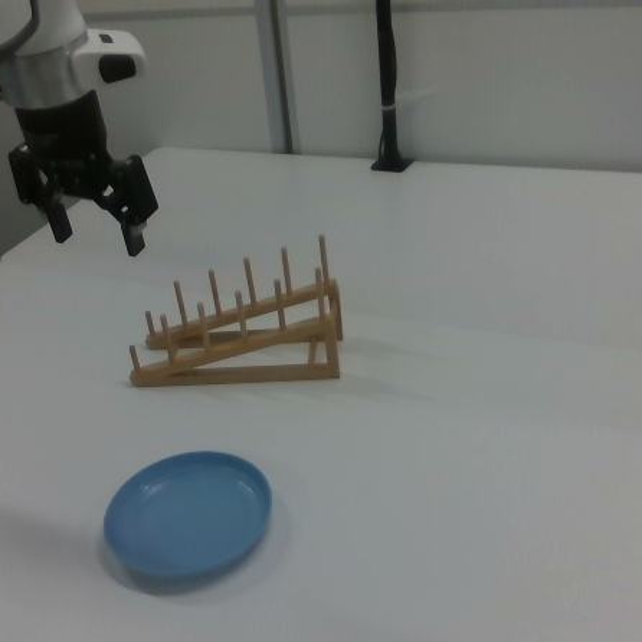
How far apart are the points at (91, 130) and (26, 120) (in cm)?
5.7
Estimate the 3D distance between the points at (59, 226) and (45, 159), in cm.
11.5
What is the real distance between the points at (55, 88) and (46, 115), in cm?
3.4
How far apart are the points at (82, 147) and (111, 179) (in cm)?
5.2
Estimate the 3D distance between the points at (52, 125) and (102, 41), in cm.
8.7
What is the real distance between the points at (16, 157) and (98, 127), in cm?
10.4
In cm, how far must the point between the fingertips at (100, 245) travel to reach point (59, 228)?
4.7
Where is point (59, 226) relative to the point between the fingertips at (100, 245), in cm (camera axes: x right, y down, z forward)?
-4.3, -2.0, 0.4
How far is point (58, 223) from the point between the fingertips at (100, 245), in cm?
4.9
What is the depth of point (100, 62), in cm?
76.1
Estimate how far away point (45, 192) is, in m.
0.861
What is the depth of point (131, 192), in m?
0.815
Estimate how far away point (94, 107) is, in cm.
79.6
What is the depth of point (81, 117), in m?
0.784
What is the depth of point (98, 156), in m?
0.813
